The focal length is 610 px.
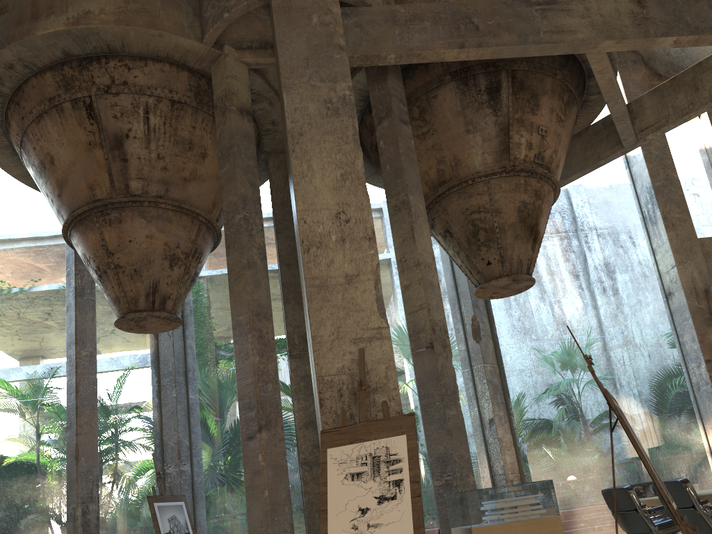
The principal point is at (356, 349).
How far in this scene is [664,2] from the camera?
710cm

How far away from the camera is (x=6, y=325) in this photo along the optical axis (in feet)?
138

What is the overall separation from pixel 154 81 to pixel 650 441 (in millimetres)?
50440

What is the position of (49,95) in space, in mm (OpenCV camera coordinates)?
(-3554, -2948, 7090)

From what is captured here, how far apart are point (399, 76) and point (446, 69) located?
633 millimetres

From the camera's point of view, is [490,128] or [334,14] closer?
[334,14]

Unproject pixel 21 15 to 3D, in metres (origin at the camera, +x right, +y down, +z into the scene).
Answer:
(-3.67, -3.66, 6.70)

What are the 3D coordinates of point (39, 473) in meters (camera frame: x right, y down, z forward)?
(-18.16, 7.08, 35.04)

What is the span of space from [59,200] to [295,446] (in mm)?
34660

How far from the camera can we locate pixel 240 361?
626 centimetres

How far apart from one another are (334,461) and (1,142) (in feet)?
23.1

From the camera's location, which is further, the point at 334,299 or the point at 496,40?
the point at 496,40

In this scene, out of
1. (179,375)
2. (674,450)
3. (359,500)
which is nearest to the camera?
(359,500)

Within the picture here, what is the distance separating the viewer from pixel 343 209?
5086 mm

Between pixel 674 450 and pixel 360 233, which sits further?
pixel 674 450

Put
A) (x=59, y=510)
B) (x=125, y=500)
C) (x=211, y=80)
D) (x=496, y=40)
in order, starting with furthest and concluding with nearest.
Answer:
(x=125, y=500), (x=59, y=510), (x=211, y=80), (x=496, y=40)

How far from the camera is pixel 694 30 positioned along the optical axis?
7.02 meters

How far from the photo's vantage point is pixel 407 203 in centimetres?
677

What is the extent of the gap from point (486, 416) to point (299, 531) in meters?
31.5

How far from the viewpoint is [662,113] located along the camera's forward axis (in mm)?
8757

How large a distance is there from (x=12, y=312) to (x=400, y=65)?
41.8 metres

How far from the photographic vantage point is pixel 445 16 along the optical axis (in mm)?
6823

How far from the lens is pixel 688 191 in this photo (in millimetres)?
53072
